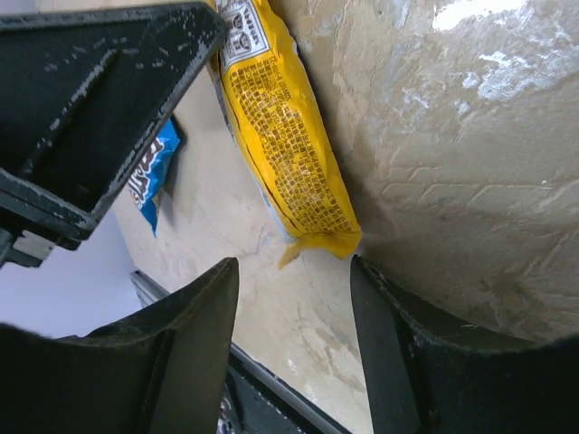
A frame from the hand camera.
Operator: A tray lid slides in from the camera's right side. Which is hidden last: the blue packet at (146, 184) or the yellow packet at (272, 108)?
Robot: the blue packet
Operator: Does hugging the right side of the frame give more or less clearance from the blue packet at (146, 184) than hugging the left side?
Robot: more
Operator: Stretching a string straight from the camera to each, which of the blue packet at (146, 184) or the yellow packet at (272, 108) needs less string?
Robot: the yellow packet
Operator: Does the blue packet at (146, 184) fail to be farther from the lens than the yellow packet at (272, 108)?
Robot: no
